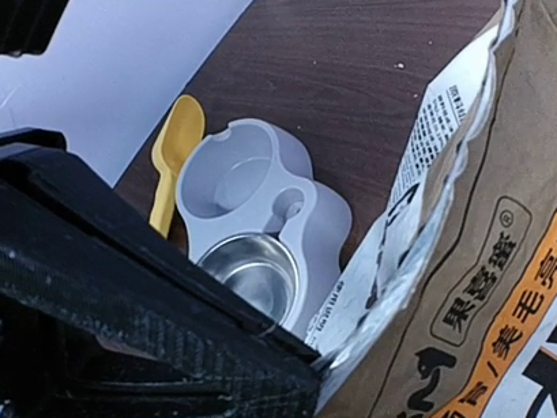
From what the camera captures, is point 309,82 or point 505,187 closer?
point 505,187

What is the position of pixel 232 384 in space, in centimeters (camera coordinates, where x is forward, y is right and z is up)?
(7.7, -0.8, -3.1)

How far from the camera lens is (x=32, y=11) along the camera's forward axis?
0.077 meters

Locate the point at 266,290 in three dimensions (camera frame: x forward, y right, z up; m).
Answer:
(0.427, -0.011, -0.076)

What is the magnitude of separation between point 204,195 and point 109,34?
1.142 ft

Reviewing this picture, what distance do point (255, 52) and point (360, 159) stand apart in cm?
29.8

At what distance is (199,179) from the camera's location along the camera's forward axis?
536mm

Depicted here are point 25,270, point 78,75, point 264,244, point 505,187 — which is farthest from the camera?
point 78,75

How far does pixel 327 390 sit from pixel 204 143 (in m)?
0.480

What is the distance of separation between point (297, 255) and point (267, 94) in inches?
11.51

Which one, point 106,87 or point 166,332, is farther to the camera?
point 106,87

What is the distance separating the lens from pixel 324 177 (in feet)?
1.608

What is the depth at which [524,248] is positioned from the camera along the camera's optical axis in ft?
0.358

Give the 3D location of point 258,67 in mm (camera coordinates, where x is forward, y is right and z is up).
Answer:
(656, -28, 207)

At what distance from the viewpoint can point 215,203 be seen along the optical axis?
53.1cm

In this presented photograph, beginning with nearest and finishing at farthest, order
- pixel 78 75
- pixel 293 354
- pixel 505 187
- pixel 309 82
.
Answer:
pixel 293 354 < pixel 505 187 < pixel 309 82 < pixel 78 75

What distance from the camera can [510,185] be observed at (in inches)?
4.23

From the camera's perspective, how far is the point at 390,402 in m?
0.100

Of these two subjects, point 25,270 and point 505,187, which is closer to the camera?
point 25,270

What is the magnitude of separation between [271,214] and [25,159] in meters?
0.345

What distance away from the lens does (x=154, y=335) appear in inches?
2.86

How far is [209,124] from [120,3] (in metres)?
0.262

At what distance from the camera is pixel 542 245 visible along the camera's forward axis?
111mm
